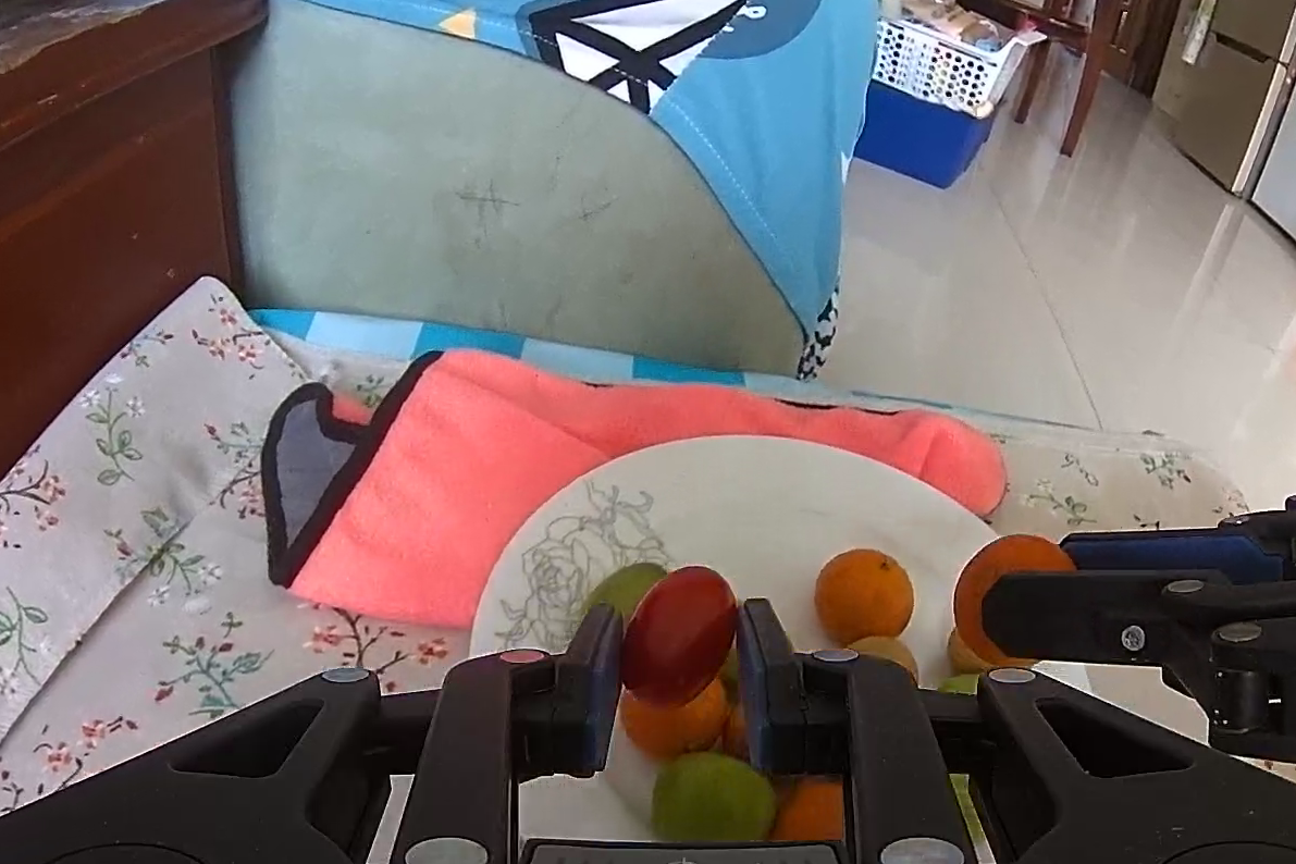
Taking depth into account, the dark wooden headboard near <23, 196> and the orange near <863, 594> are 325 millimeters apart.
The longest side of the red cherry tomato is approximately 26 millimeters.
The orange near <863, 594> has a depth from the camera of 248 millimeters.
